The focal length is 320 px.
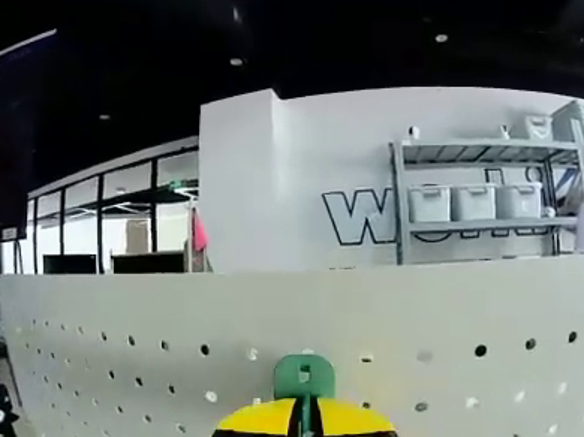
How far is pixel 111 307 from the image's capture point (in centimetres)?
15.9

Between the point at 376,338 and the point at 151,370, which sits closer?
the point at 376,338

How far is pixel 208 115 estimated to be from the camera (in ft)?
9.28

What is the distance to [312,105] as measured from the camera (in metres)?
2.79

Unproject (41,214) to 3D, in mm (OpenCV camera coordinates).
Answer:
(-4583, -211, 4478)

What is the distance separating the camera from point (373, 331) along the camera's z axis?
121 millimetres

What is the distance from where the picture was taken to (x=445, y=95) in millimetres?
2475

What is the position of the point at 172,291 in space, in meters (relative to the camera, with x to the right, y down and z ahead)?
(-0.060, 0.035, 0.147)

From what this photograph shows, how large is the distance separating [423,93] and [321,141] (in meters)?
1.04

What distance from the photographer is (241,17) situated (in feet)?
6.41

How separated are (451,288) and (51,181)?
600.5 centimetres

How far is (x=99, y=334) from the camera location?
0.16 metres

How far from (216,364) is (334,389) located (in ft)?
0.20

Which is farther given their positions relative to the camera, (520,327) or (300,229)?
(300,229)

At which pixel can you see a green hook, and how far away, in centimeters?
(303,376), 11.5 centimeters

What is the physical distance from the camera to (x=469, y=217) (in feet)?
6.03

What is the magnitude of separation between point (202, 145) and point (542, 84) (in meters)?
3.34

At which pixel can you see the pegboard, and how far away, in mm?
(476, 362), 108 mm
